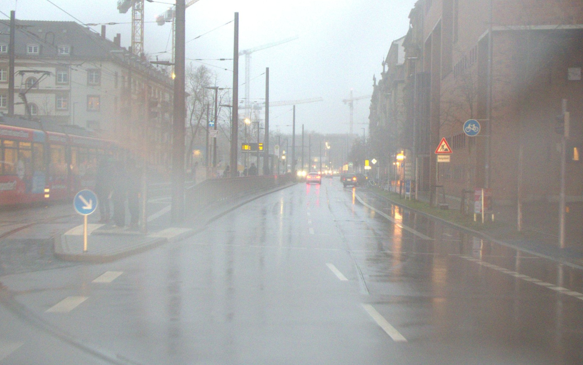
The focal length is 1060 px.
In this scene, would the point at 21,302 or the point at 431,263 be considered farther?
the point at 431,263

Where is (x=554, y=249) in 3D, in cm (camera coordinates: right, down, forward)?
(633, 161, 2551)

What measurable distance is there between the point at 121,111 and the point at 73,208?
70.2 inches

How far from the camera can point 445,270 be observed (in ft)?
161

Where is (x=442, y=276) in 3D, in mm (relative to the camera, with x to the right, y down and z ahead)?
(7010, 4338, 49104)

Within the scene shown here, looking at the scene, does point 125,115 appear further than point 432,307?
No

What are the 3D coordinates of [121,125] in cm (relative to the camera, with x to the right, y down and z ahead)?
(-285, -95, 1770)

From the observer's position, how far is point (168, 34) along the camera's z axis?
17.7m

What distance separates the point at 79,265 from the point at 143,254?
3.45 ft

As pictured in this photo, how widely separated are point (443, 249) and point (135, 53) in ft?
110

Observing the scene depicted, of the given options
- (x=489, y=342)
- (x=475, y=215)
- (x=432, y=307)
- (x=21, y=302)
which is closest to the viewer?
(x=21, y=302)

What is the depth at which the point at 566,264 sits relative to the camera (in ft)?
70.1

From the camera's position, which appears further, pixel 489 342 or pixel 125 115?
pixel 489 342

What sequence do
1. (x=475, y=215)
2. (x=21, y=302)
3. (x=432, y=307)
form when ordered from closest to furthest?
(x=21, y=302)
(x=475, y=215)
(x=432, y=307)

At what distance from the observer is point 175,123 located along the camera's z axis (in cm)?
1774

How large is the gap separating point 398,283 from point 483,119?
1345cm

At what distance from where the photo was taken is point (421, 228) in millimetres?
49269

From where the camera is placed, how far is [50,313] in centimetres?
1743

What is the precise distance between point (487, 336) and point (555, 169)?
63.8 feet

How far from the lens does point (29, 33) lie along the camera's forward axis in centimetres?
1730

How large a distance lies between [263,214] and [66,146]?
137 inches

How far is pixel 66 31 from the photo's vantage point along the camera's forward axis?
17441 mm

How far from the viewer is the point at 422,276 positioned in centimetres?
4922
